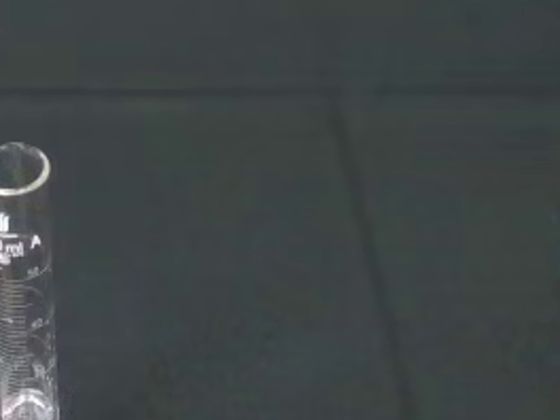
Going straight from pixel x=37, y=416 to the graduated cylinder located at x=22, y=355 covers 4.2cm.
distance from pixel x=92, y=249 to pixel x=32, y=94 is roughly 13.9cm
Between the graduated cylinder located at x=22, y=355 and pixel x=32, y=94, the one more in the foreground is the graduated cylinder located at x=22, y=355.
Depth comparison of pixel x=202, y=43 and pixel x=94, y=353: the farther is pixel x=202, y=43.
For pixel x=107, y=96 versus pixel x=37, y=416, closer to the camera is pixel x=37, y=416.
